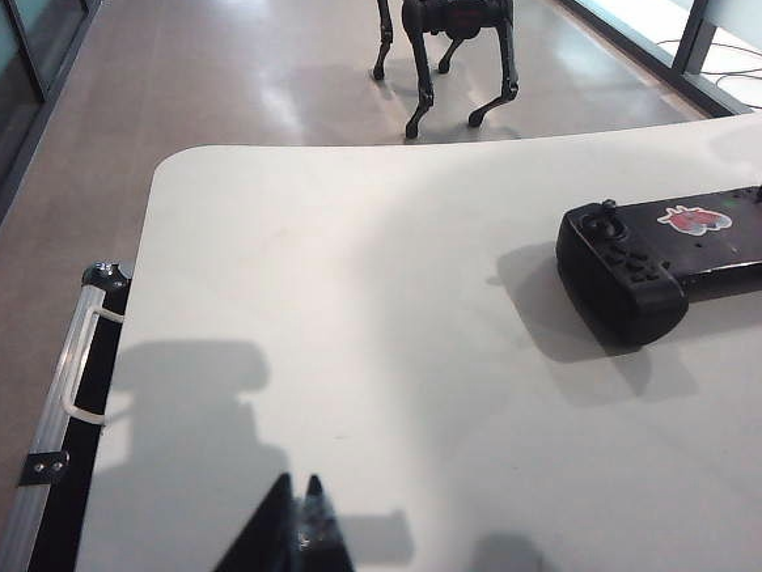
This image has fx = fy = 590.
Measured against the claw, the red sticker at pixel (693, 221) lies right.
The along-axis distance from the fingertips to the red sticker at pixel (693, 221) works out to 0.322 m.
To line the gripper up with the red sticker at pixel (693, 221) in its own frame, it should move 0.246 m right and 0.103 m down.
